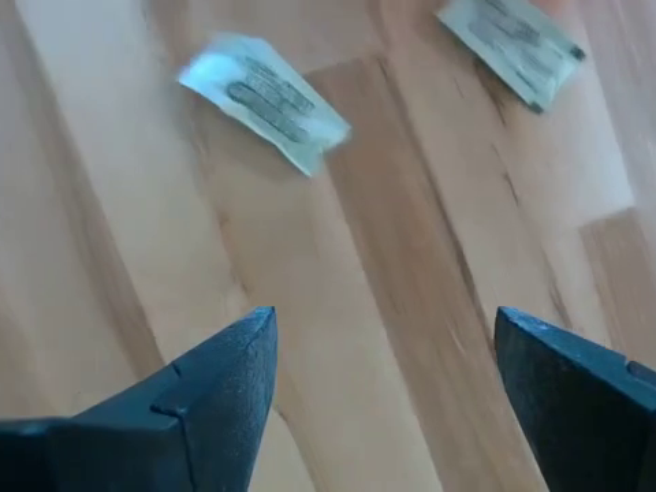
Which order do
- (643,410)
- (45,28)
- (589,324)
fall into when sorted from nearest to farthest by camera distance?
(643,410) → (45,28) → (589,324)

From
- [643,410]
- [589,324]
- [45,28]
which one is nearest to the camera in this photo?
[643,410]

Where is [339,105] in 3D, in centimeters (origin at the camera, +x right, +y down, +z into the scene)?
(0.5, -5.7, 18.2)

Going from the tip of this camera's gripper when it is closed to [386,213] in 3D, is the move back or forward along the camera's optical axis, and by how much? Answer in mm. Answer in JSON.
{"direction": "forward", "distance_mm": 78}

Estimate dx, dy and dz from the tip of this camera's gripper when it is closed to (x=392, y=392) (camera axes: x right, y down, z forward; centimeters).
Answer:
(1.2, 4.4, 8.2)

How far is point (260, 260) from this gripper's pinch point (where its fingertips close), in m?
0.09

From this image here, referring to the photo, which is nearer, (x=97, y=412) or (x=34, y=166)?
(x=97, y=412)

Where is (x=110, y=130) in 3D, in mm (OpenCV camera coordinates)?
(-82, -44, 172)

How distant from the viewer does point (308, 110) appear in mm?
178

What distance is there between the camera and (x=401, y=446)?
7.56 inches

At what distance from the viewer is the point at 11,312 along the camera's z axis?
0.17m

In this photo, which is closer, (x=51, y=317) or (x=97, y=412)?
(x=97, y=412)

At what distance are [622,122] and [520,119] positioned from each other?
0.05m

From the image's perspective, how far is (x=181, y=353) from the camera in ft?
0.59

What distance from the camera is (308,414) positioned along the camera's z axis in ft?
0.61

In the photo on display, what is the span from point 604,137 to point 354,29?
0.12 m

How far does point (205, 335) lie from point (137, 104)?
0.09 meters

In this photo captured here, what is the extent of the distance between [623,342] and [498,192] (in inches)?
3.77

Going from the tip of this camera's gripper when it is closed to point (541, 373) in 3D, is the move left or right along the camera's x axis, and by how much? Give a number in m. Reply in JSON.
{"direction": "right", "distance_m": 0.025}

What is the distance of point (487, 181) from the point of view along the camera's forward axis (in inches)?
7.53

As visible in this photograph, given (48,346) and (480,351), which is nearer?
(48,346)

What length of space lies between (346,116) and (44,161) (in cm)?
11.6

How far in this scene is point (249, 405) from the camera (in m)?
0.09

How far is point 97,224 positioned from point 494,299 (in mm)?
165

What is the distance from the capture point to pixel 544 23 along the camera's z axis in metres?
0.19

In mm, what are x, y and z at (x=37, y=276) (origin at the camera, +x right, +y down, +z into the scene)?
(-109, 12, 172)

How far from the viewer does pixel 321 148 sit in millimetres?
180
